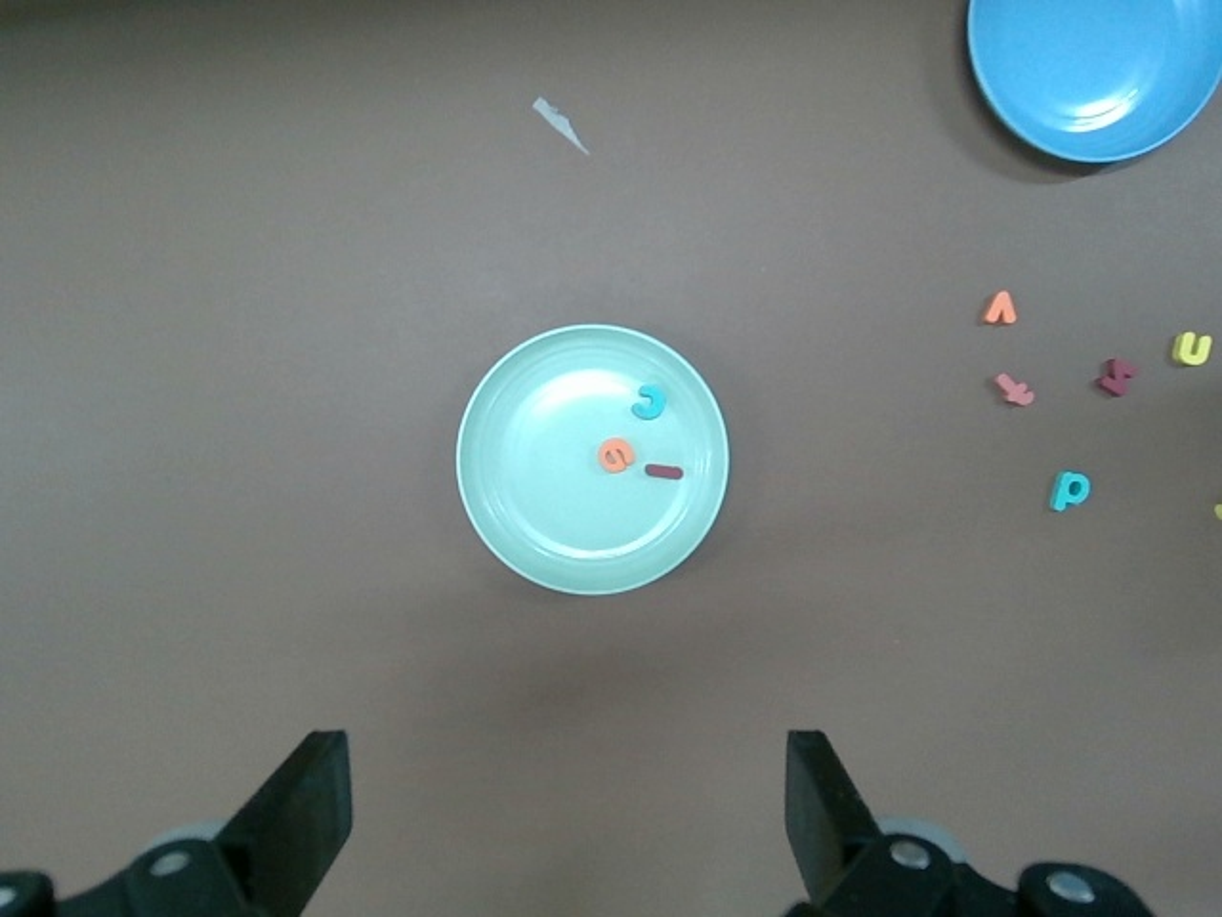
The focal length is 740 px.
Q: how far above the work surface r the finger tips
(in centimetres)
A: 40.1
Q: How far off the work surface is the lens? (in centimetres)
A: 56.0
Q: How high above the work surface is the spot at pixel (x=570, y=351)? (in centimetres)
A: 1.5
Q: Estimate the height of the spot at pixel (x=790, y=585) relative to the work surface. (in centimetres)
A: 0.0
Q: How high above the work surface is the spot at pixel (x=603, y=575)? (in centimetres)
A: 1.7
